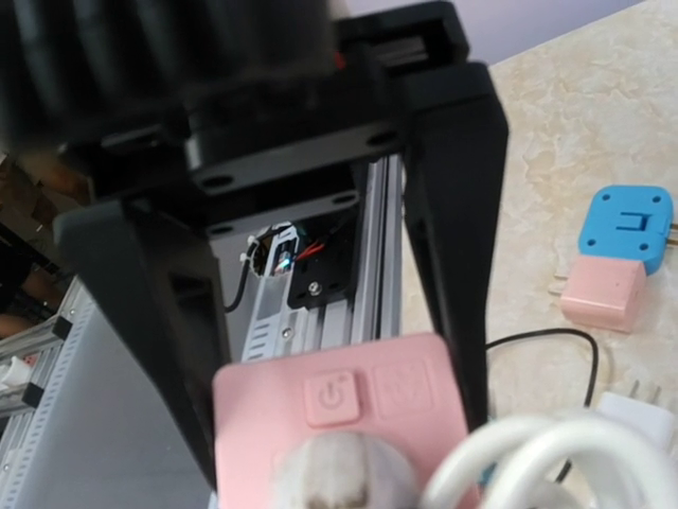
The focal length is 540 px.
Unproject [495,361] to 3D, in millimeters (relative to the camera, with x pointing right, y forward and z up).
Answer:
(108, 349, -71)

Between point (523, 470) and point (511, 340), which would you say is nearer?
point (523, 470)

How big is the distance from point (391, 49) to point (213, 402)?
0.094m

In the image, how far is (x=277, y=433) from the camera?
0.122 meters

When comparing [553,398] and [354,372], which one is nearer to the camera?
[354,372]

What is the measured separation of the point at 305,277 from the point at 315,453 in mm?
397

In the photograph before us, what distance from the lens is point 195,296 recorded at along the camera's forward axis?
157 millimetres

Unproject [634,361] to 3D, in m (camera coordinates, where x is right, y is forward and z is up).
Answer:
(0.178, 0.293, -0.063)

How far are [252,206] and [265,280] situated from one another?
0.401 metres

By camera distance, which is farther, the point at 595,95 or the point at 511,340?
the point at 595,95

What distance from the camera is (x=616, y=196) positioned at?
1.154 feet

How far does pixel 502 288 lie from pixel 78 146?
1.063 feet

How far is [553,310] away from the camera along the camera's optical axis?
0.347 metres

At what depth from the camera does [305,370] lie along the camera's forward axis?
0.129m

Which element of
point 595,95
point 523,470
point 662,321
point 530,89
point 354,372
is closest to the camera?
point 523,470

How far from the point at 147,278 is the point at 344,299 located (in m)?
0.358

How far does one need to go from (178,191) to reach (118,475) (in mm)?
458

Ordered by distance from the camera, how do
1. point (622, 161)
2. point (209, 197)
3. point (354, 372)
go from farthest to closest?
point (622, 161) → point (209, 197) → point (354, 372)

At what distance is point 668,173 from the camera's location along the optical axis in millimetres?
354

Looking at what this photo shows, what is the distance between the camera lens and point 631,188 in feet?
1.144

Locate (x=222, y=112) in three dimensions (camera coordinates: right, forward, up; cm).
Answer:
(-2.4, 11.4, 3.1)

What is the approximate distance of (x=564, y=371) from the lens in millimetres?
316

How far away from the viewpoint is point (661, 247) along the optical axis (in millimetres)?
312
